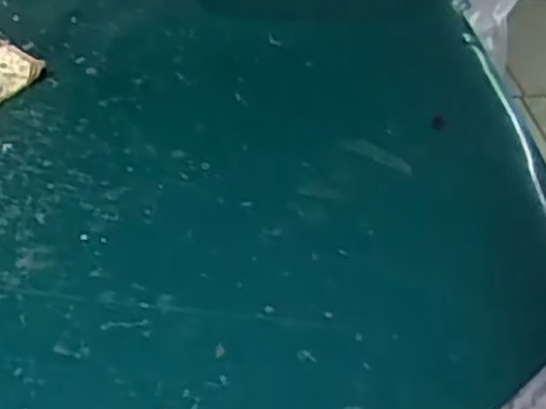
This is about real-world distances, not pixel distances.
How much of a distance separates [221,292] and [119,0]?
200 millimetres

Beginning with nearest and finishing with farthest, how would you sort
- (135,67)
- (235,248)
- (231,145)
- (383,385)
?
(383,385) < (235,248) < (231,145) < (135,67)

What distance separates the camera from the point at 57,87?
0.346 metres

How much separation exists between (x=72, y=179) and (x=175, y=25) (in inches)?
4.47

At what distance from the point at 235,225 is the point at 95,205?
54 millimetres

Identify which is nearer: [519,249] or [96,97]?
[519,249]

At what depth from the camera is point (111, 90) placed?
13.64 inches

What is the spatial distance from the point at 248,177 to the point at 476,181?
0.305 ft

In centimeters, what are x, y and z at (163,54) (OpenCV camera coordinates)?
(-5.2, -7.1, 37.0)

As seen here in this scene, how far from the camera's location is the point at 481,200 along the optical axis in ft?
1.024

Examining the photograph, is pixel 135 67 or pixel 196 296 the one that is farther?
pixel 135 67

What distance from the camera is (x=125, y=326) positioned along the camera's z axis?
0.259 metres

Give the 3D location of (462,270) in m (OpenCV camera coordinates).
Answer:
(0.068, 0.024, 0.285)

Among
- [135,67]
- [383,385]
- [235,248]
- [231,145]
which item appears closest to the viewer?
[383,385]

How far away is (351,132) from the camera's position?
1.104 feet

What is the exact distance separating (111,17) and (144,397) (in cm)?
21.8

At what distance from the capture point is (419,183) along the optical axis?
31.7 cm

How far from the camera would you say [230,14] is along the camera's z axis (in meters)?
0.398

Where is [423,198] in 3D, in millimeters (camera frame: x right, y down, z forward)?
(59, -2, 310)

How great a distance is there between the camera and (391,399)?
0.244m

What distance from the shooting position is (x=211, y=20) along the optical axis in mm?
390

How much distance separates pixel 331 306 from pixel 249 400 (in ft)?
0.151

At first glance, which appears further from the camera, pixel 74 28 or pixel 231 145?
pixel 74 28
